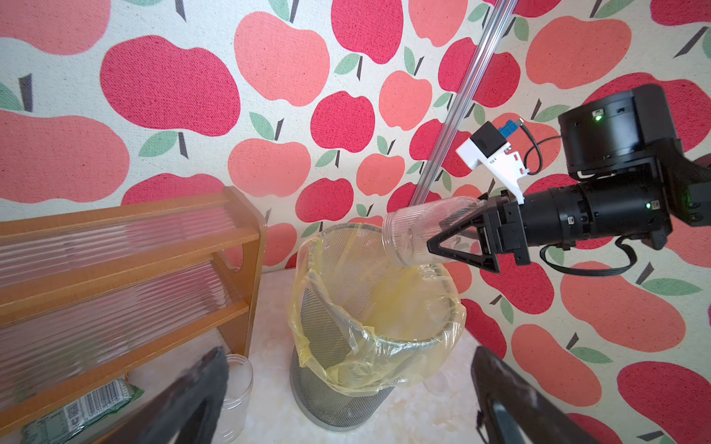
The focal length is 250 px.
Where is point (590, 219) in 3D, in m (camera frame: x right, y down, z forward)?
(0.212, 0.002, 0.220)

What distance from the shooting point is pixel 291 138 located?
0.553m

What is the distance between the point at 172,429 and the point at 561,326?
31.42 inches

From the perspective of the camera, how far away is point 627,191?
20.5cm

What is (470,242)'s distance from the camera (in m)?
0.274

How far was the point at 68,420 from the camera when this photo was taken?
0.318 metres

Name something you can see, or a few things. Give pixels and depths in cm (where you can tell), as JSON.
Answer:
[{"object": "ribbed clear glass jar", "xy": [415, 234]}, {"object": "green-printed packet", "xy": [77, 411], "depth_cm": 32.4}]

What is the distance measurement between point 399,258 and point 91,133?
1.591ft

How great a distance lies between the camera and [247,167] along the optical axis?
529 millimetres

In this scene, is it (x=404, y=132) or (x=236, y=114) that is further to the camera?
(x=404, y=132)

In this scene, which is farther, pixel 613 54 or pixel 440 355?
pixel 613 54

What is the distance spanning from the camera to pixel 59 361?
273mm

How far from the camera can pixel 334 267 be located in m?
0.468

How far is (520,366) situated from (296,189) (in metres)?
0.755

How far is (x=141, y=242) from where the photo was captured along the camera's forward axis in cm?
25.4

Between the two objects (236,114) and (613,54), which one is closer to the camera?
(236,114)

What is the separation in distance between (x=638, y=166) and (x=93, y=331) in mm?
584

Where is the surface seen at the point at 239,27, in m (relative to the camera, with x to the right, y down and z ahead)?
(-0.183, -0.291, 0.407)
